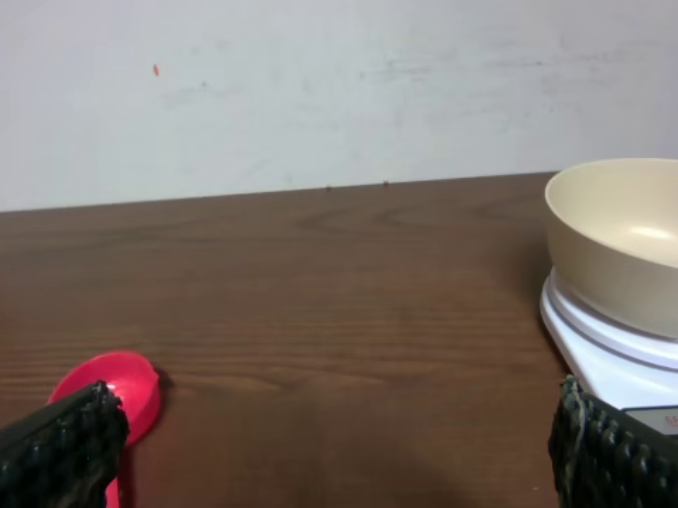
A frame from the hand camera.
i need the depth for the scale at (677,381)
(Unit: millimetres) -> The scale at (677,381) lies at roughly 268 millimetres from the camera.
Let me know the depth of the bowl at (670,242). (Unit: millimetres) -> Along the camera's viewing axis, the bowl at (670,242) is 359 millimetres out.
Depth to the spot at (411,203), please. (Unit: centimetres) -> The z-distance from the camera to the spot at (411,203) is 55.6 centimetres.
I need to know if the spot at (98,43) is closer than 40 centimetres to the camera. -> nope
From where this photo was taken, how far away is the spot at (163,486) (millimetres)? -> The range from the camera to the spot at (163,486) is 263 millimetres.
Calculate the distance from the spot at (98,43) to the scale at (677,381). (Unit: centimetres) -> Taking depth into account, the spot at (98,43) and the scale at (677,381) are 63.2 centimetres apart.
